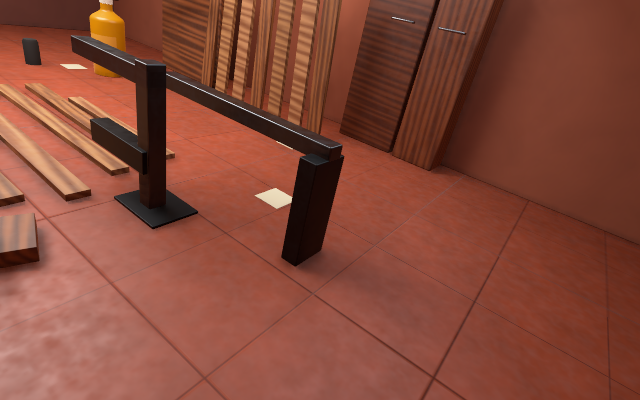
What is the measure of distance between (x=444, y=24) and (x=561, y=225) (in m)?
1.52

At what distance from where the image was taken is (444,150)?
2.81 metres

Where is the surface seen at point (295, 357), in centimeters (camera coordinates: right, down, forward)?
(-7.3, 47.0, 108.0)

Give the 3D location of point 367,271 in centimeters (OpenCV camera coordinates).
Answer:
(19.9, 29.9, 151.5)

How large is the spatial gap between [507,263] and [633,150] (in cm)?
122.8

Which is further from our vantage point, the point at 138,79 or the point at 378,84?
the point at 378,84

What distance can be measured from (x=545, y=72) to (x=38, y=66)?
155.35 inches

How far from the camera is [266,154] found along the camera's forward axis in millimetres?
2399

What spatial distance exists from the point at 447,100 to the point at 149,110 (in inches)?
76.64

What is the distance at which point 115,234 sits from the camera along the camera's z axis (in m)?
1.40

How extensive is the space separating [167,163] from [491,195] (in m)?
2.15

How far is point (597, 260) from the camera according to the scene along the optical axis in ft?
6.63

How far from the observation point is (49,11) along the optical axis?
4504 millimetres

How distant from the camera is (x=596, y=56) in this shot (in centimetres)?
218.8

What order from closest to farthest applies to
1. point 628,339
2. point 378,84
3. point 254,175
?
point 628,339
point 254,175
point 378,84

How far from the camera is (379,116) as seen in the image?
287.2 cm

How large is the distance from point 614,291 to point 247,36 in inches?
120.31

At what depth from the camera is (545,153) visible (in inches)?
97.70

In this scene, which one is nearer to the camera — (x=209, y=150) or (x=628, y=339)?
(x=628, y=339)

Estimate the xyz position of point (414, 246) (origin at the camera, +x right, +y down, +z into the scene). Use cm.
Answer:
(46.0, 22.7, 176.3)

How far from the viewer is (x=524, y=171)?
8.490ft

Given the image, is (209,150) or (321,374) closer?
(321,374)

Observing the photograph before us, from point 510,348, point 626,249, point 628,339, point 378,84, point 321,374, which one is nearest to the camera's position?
point 321,374
